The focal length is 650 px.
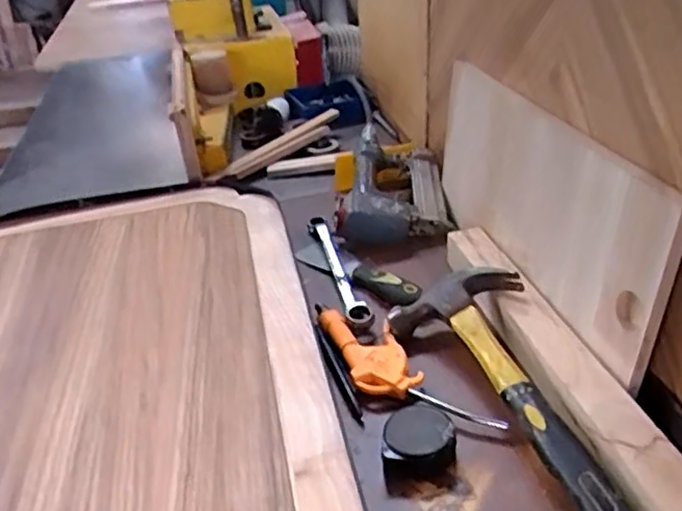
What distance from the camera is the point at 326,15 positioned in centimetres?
228.3

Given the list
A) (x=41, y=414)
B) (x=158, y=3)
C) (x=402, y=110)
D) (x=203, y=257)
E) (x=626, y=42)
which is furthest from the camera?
(x=158, y=3)

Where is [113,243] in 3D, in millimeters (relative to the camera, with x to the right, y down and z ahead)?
(-276, -15, 806)

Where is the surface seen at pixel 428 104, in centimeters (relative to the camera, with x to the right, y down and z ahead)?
(12.4, -21.4, 90.9)

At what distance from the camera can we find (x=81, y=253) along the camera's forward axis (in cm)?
79.1

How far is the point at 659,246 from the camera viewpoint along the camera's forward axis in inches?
18.32

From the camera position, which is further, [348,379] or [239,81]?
[239,81]

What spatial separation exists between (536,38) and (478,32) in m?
0.135

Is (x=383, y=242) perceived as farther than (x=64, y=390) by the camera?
Yes

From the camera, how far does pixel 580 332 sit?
1.845ft

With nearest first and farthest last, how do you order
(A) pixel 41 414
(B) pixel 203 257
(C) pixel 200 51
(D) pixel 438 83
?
(A) pixel 41 414 → (B) pixel 203 257 → (D) pixel 438 83 → (C) pixel 200 51

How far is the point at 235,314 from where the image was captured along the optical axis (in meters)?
0.646

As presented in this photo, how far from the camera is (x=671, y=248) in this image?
18.06 inches

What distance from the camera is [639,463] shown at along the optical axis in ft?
1.461

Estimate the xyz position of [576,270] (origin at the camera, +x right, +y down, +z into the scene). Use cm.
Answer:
(20.9, 1.3, 56.4)

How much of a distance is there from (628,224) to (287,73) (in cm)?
84.3

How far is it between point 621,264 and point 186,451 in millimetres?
370

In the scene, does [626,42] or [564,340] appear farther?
[564,340]

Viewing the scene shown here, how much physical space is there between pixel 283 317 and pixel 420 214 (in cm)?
25.0

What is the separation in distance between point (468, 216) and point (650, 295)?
0.988 feet

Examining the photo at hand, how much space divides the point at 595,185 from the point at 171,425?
40.2cm

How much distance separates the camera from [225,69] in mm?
1157

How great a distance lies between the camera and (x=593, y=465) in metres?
0.466
